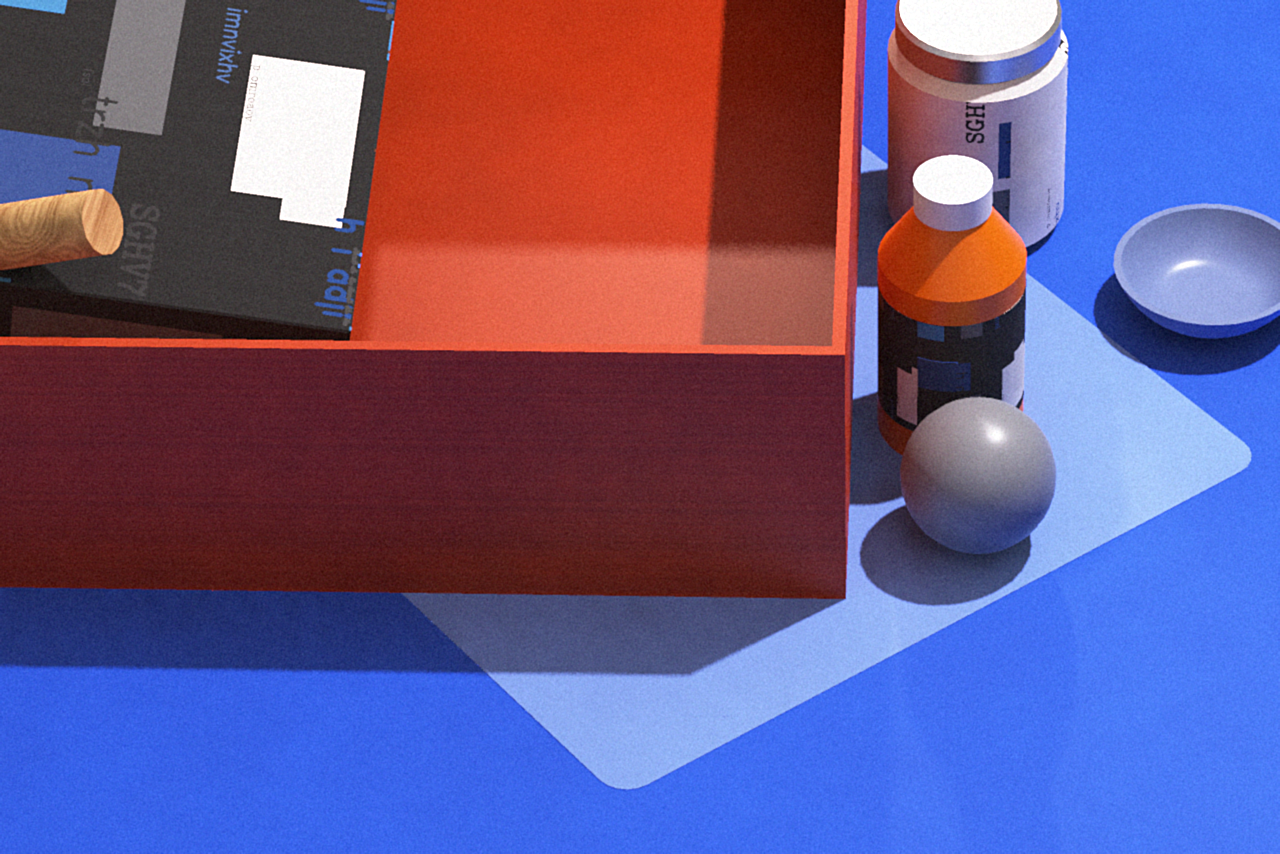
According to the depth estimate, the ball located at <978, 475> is 2.07 m from the camera.
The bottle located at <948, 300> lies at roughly 2.10 m from the camera.
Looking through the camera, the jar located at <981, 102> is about 2.19 m away.
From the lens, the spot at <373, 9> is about 2.20 m away.
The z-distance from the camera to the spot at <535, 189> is 2.29 m.
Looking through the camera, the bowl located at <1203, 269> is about 2.23 m away.
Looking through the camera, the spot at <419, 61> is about 2.36 m away.
